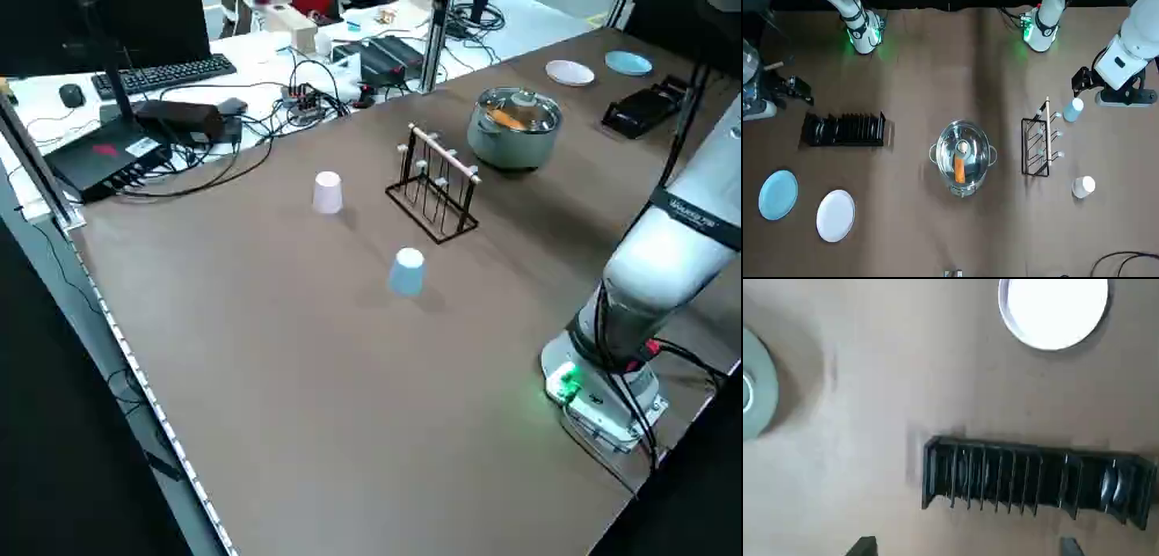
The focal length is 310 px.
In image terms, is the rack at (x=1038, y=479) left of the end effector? nope
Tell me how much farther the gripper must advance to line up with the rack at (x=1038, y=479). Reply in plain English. Looks like 0.396 meters.
